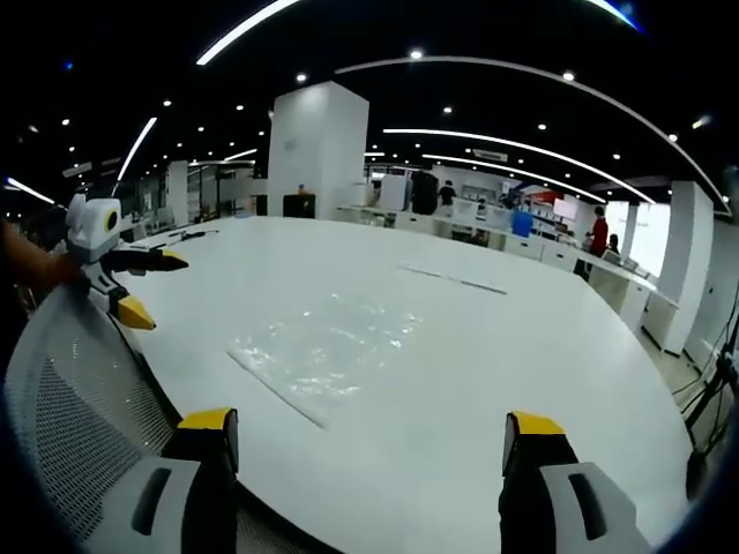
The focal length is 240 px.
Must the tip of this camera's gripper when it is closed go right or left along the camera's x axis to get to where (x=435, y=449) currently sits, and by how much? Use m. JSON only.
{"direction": "right", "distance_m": 0.046}

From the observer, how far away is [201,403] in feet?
0.620

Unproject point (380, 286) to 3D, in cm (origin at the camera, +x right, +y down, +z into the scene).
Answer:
(2.2, -1.9, 51.2)

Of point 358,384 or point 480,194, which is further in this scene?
point 480,194

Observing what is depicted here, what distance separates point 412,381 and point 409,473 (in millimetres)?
115

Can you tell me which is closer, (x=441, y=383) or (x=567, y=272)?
(x=441, y=383)

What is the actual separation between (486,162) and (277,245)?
18.941ft

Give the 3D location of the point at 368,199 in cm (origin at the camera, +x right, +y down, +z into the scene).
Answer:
(-1.0, -110.9, 263.5)

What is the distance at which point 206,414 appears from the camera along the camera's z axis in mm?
77

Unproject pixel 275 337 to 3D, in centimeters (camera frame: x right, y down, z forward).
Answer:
(-13.1, 5.8, 31.6)

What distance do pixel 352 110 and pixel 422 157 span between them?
2.983 m

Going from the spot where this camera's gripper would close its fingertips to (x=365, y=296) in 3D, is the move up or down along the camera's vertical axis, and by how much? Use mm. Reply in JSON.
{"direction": "up", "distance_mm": 55}

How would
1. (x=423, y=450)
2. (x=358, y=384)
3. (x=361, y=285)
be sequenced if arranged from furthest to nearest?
(x=361, y=285) → (x=358, y=384) → (x=423, y=450)

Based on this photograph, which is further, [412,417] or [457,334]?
[457,334]

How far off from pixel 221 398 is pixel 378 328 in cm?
23.7

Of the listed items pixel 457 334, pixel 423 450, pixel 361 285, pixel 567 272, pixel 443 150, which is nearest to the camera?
pixel 423 450

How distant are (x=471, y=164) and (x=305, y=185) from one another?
428.1 cm

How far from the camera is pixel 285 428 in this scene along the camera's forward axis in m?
0.186

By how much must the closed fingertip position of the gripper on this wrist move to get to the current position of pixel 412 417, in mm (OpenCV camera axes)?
(30, 62, 85)

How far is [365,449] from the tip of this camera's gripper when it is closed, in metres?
0.090

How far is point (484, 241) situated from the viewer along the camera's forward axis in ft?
13.568

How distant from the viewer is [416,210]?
2.475m

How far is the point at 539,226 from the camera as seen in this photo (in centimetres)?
397.9

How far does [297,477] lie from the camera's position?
14.3 centimetres

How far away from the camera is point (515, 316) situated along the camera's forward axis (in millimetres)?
423

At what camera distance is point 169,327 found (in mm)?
296

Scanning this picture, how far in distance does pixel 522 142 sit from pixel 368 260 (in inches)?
204.54
